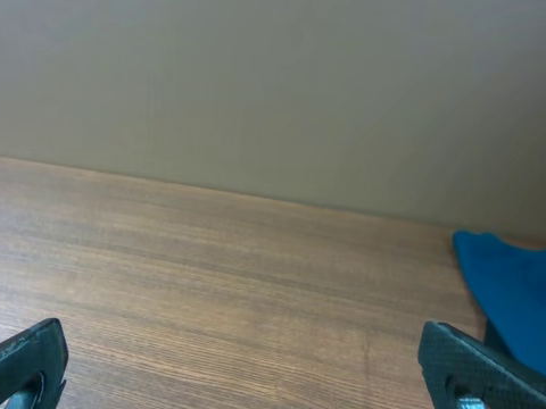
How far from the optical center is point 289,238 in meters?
0.518

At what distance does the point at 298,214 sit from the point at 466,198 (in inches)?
10.45

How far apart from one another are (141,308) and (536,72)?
1.889 ft

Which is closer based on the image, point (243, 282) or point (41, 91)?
point (243, 282)

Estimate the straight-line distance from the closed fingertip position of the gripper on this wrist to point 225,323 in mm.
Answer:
277

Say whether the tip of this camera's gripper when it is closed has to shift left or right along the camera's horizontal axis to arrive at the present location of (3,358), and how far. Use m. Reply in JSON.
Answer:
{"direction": "left", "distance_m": 0.046}

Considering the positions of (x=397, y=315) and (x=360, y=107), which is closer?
(x=397, y=315)

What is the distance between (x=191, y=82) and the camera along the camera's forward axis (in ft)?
1.843

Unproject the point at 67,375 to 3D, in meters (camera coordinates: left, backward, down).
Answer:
(0.162, -0.280, 0.135)

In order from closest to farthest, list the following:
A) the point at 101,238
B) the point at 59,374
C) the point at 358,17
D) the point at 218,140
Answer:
the point at 59,374 < the point at 101,238 < the point at 358,17 < the point at 218,140

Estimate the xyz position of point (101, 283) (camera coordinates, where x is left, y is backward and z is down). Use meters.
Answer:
(0.183, -0.383, 0.085)

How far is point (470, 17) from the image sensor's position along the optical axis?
487mm

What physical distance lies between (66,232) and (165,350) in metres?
0.242

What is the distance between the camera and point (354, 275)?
1.502 feet

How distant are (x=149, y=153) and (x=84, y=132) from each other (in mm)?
120

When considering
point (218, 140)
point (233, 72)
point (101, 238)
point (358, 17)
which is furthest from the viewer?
point (218, 140)

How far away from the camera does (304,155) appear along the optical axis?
1.948 ft

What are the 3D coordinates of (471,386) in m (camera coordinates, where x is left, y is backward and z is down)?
(-0.041, -0.078, 0.038)

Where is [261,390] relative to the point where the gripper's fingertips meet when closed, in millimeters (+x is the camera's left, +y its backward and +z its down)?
(4, -200, 114)

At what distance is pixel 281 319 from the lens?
37.0cm

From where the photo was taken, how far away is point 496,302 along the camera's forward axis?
0.434 meters

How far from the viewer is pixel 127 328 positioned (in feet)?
1.089

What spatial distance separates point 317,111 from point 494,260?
1.043 feet

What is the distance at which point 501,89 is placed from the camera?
20.52 inches

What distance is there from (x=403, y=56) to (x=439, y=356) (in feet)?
1.665

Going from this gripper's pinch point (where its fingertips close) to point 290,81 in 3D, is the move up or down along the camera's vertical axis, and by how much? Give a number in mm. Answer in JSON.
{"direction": "up", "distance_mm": 217}
